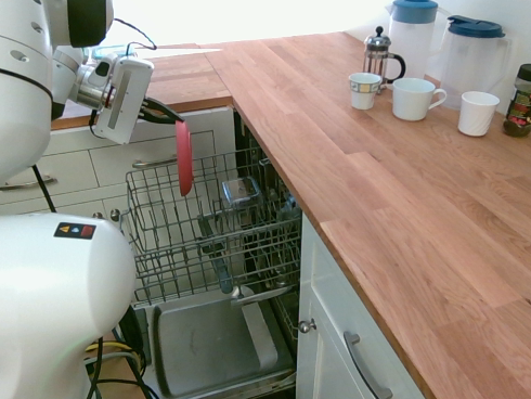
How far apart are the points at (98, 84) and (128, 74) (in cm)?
6.6
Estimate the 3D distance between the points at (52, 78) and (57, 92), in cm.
2.7
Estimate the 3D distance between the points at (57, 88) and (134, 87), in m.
0.169
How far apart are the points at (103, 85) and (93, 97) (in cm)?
3.3
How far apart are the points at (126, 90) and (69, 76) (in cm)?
13.2
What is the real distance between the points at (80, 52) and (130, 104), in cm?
15.1
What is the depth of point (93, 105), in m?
0.915
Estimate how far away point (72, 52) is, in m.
0.812
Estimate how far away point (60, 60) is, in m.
0.795
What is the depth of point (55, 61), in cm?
79.1
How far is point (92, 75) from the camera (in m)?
0.891
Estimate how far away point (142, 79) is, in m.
0.924
